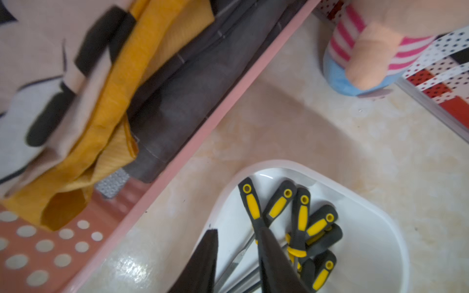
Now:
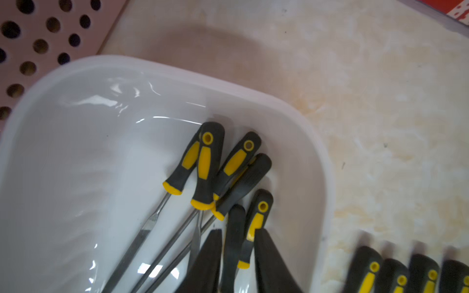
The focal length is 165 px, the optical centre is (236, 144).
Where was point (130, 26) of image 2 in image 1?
[249, 98]
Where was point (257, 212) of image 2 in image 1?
[324, 268]
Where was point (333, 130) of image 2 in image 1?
[380, 209]
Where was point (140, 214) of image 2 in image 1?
[228, 245]
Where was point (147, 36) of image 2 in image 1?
[260, 108]
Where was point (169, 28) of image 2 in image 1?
[276, 106]
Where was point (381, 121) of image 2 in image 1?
[416, 209]
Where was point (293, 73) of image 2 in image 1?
[359, 159]
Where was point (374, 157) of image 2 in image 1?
[406, 236]
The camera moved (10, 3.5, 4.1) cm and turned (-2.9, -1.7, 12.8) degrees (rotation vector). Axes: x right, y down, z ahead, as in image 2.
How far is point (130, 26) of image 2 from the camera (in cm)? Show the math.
Same point in image 1: (249, 98)
Lens distortion: small, but non-square pixels can throw off triangulation
Depth by eye ≈ 14.3 cm
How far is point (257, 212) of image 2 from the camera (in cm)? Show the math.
Same point in image 1: (324, 268)
Lens distortion: small, but non-square pixels can throw off triangulation
Depth by eye ≈ 13.0 cm
